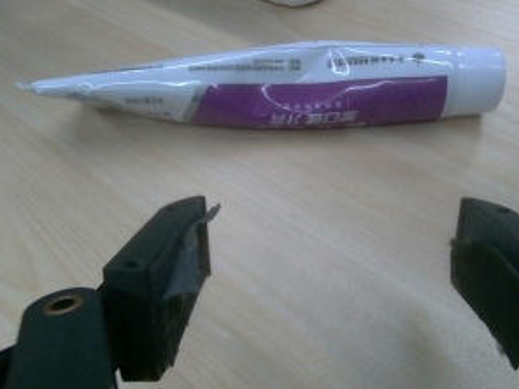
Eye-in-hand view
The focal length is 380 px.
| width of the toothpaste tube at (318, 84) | 3.2 cm |
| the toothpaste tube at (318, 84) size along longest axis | 19.3 cm |
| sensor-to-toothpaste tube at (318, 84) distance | 15.8 cm |
